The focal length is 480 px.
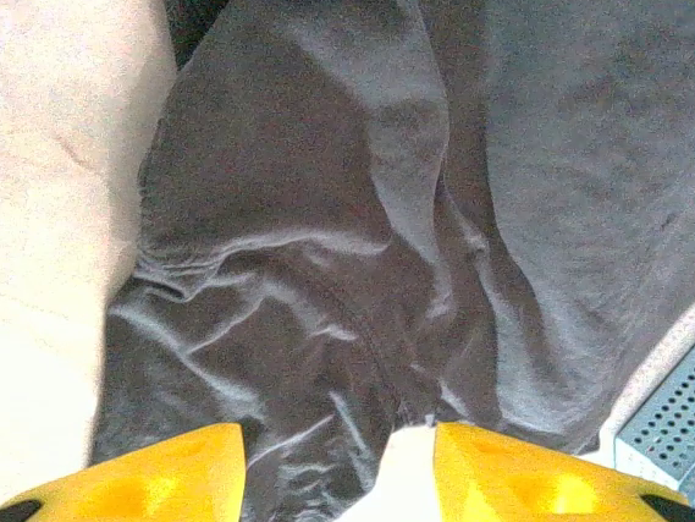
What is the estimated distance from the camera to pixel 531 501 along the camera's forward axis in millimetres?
72

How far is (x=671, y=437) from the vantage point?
61.8 cm

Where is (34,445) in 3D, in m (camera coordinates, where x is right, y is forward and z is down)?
(-0.124, 0.185, 0.073)

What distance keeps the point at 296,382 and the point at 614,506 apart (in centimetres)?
20.5

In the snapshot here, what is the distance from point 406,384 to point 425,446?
0.09 m

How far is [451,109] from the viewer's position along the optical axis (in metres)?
0.24

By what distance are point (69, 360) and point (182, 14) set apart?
5.22 inches

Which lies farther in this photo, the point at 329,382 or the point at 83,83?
the point at 329,382

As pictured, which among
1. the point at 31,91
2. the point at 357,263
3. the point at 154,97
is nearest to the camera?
the point at 31,91

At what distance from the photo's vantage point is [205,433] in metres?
0.08

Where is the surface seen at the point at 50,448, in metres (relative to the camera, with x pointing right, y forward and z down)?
(-0.121, 0.189, 0.076)

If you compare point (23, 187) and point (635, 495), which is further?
point (23, 187)

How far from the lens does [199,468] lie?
7.0 cm

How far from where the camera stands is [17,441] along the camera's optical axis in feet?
0.59

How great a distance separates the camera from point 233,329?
0.22 m

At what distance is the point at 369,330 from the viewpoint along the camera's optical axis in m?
0.27

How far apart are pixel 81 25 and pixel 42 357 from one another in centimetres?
11.6

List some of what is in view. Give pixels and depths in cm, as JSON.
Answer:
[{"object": "pale blue perforated panel", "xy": [684, 412], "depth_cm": 63.1}]
